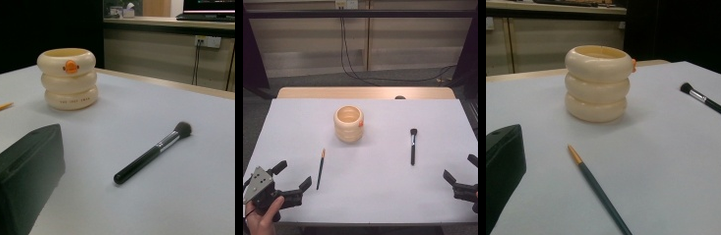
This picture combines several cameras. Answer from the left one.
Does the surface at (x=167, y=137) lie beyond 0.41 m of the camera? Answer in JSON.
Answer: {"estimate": false}
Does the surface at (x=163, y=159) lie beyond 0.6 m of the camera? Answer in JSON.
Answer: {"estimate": false}
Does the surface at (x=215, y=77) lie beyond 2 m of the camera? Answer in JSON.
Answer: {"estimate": false}
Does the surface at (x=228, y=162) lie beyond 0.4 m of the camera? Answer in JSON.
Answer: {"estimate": false}
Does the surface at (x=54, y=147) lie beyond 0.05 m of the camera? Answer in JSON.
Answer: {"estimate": true}
